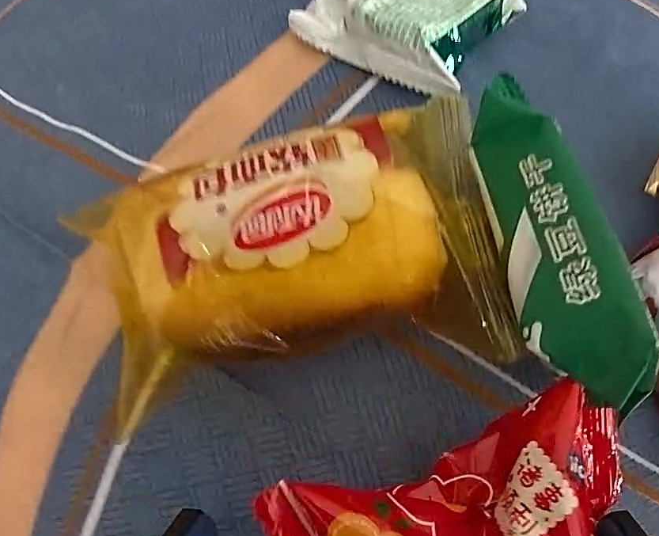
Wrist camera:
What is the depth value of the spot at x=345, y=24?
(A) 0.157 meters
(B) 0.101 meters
(A) 0.157 meters
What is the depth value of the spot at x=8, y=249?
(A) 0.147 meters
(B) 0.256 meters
(A) 0.147 meters
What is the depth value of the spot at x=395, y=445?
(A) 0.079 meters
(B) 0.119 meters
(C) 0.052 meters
(B) 0.119 meters
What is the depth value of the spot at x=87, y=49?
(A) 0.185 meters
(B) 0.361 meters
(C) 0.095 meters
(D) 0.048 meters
(A) 0.185 meters
